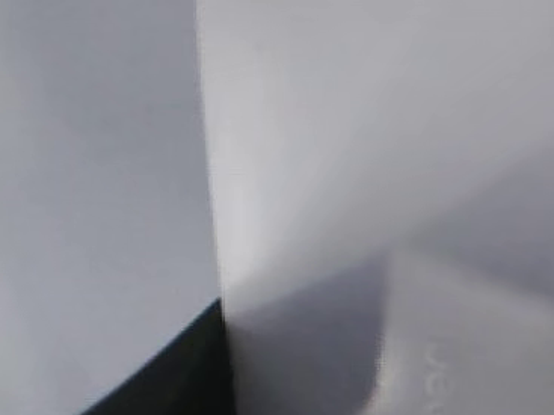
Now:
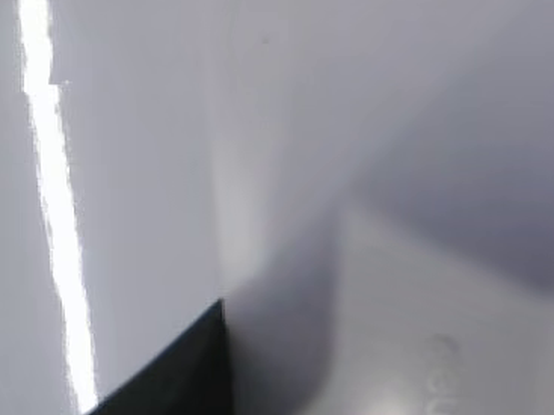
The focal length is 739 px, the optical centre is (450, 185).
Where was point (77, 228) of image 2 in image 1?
out of view
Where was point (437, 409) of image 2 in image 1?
moved
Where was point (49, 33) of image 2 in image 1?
out of view
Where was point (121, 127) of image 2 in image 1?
out of view
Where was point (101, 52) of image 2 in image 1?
out of view
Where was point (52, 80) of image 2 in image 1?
out of view
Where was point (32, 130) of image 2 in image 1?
out of view
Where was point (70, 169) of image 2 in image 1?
out of view
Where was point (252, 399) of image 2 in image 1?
on the gripper
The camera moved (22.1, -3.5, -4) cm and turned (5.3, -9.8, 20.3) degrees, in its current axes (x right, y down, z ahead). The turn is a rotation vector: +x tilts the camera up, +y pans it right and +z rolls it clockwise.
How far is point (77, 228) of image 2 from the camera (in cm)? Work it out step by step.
Same point in image 1: out of view, so can't triangulate
Depth by eye ≈ 17.7 cm
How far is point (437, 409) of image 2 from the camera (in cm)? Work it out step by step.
Same point in image 1: it moved, so can't triangulate
Depth by eye ≈ 10.3 cm
